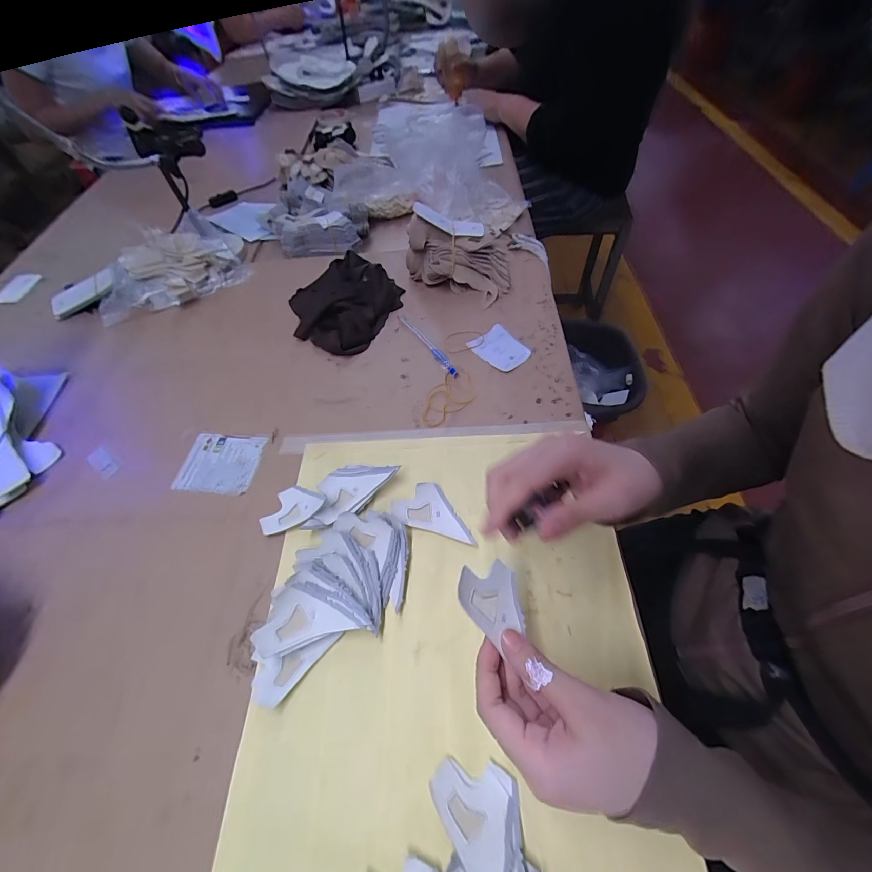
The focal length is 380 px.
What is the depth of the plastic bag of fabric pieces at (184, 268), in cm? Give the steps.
Edge pixels: (99, 307), (245, 249)
Actual size parallel to the image plane: about 26.2 cm
Size in the image = sqrt((245 - 99)^2 + (307 - 249)^2) = 157 px
Depth = focal length * actual size / size in the image = 380 * 26.2 / 157 = 63.4 cm
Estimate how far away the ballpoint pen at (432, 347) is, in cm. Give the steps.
Edge pixels: (403, 316), (456, 377)
Actual size parallel to the image plane: about 10.6 cm
Size in the image = sqrt((456 - 403)^2 + (377 - 316)^2) = 81 px
Depth = focal length * actual size / size in the image = 380 * 10.6 / 81 = 49.7 cm
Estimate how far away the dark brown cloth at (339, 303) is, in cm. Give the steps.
Edge pixels: (381, 264), (315, 345)
Actual size parallel to the image plane: about 15.1 cm
Size in the image = sqrt((381 - 315)^2 + (345 - 264)^2) = 104 px
Depth = focal length * actual size / size in the image = 380 * 15.1 / 104 = 55.2 cm
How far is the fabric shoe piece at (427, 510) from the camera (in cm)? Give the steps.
Edge pixels: (425, 482), (471, 545)
Actual size parallel to the image plane: about 7.6 cm
Size in the image = sqrt((471 - 425)^2 + (545 - 482)^2) = 78 px
Depth = focal length * actual size / size in the image = 380 * 7.6 / 78 = 37.0 cm
